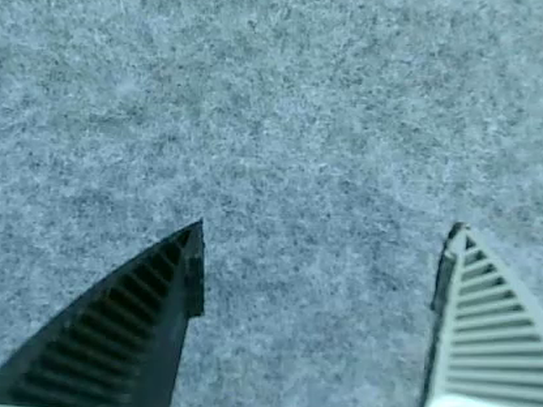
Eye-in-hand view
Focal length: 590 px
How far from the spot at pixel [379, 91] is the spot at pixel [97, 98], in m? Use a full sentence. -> The straight-line distance between the spot at pixel [97, 98] and the spot at pixel [379, 91] is 0.065 meters.
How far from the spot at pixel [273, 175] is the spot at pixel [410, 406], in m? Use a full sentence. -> The straight-line distance between the spot at pixel [410, 406] and the spot at pixel [273, 175] is 0.060 meters.
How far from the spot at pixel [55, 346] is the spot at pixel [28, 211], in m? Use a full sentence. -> The straight-line distance between the spot at pixel [28, 211] and the spot at pixel [55, 346] is 0.052 meters.
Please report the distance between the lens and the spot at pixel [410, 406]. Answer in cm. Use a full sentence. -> Measured from the camera, the spot at pixel [410, 406] is 13.7 centimeters away.
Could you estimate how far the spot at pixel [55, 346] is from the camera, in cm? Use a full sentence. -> In this image, the depth of the spot at pixel [55, 346] is roughly 9.0 centimeters.
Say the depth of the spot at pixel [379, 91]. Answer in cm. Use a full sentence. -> The range from the camera to the spot at pixel [379, 91] is 13.5 centimeters.
